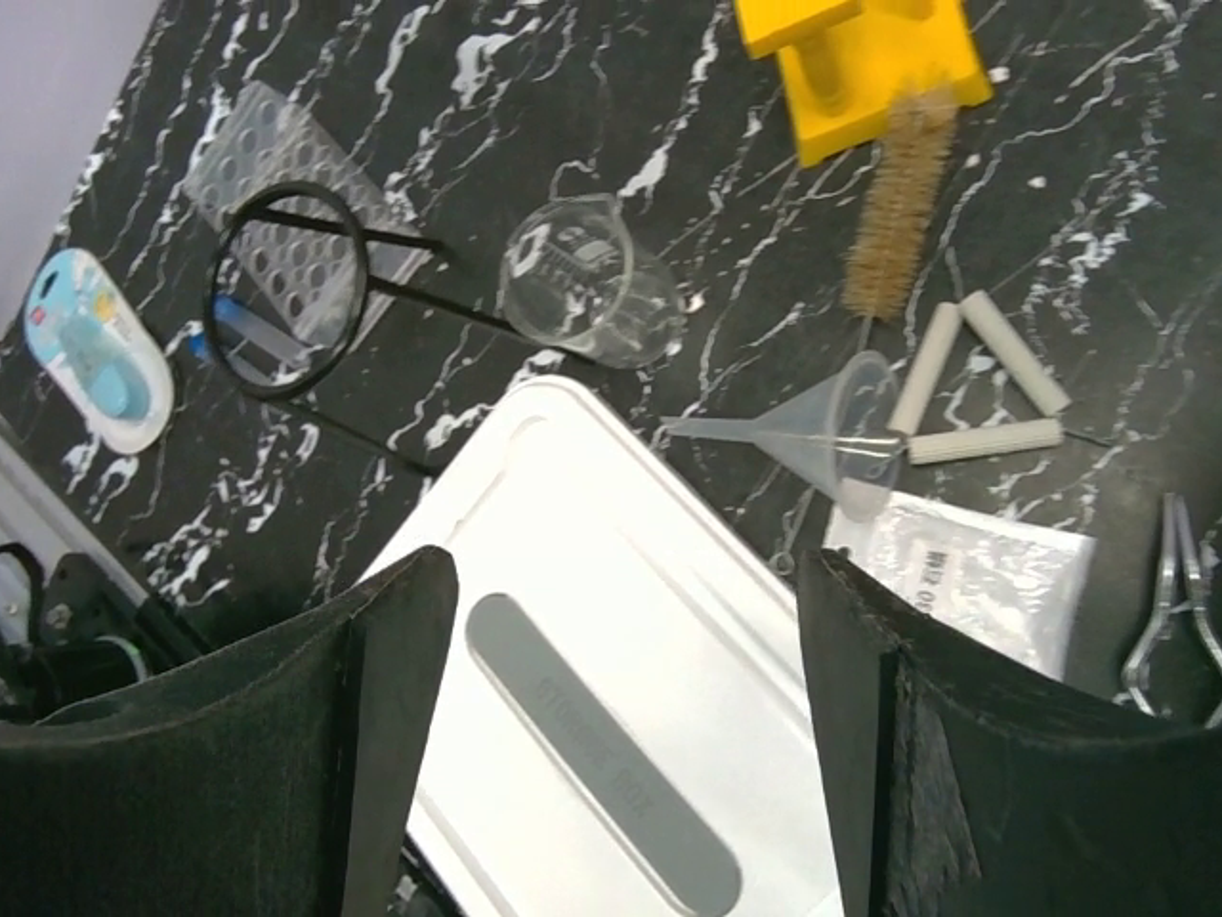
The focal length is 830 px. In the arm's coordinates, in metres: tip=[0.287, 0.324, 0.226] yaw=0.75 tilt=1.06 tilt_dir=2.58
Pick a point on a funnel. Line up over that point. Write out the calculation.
Funnel: pixel (827, 459)
Where the gripper would land: (844, 569)
Offset right in the picture ≈ 0.001 m
Offset up in the picture ≈ 0.042 m
Picture right, in the arm's axes = (cos(yaw), sin(yaw)) = (cos(0.75), sin(0.75)) = (0.732, 0.682)
Picture up, in the arm's axes = (-sin(yaw), cos(yaw)) = (-0.682, 0.732)
Move = offset right · picture right + offset up · picture up = 0.001 · (0.732, 0.682) + 0.042 · (-0.682, 0.732) = (-0.028, 0.031) m
New position = tip + move = (0.287, 0.324) + (-0.028, 0.031) = (0.259, 0.355) m
Length of the move = √((-0.028)² + 0.031²) = 0.042 m
Lined up before the move (within 0.02 m)? 0.042 ≥ 0.02, so no
